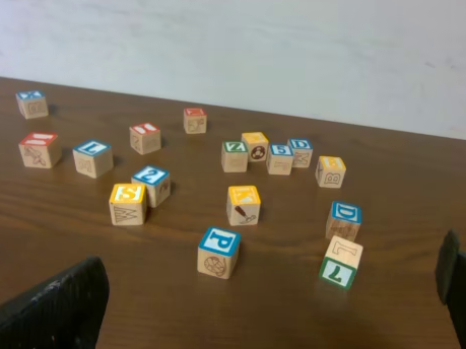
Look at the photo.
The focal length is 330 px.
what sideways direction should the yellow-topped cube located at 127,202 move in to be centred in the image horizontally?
right
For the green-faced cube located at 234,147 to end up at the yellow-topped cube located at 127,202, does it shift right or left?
left
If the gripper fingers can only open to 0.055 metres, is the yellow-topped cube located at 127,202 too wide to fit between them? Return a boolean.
false
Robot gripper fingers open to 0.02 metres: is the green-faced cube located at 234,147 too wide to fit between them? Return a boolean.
true
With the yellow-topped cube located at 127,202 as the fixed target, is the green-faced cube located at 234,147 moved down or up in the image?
down
